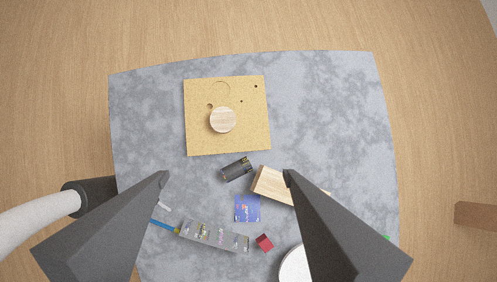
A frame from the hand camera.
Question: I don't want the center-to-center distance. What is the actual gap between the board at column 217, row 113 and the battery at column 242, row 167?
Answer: roughly 10 millimeters

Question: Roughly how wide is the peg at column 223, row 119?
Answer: roughly 54 millimeters

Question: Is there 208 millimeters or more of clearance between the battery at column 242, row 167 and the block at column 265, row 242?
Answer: no

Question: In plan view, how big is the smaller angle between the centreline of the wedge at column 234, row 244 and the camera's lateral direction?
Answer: roughly 18°

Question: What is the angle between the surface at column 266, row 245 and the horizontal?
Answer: roughly 0°

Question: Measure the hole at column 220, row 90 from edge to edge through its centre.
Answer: roughly 45 millimeters

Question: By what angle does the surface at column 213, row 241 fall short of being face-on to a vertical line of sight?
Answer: roughly 64°

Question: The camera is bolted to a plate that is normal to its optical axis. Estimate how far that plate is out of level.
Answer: roughly 9°

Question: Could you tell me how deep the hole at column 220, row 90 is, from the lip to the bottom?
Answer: roughly 3 millimeters

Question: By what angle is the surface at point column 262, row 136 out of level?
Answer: roughly 0°

